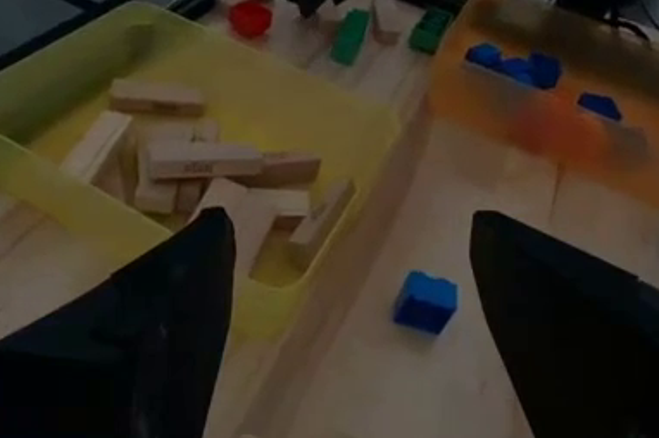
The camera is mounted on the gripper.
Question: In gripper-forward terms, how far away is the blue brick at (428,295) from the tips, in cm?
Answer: 19.6 cm

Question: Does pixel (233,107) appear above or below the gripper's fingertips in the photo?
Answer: above

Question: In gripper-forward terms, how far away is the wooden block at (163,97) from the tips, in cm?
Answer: 35.3 cm

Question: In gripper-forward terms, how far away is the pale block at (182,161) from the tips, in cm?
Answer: 25.8 cm

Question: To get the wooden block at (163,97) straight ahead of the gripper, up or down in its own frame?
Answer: down

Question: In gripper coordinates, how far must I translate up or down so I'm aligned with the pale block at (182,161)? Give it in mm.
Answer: 87 mm down

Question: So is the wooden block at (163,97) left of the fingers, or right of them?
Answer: left

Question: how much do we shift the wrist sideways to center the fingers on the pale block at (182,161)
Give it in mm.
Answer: 99 mm to the left

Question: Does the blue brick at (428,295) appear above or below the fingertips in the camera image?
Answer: below

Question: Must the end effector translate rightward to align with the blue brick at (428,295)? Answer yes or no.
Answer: yes

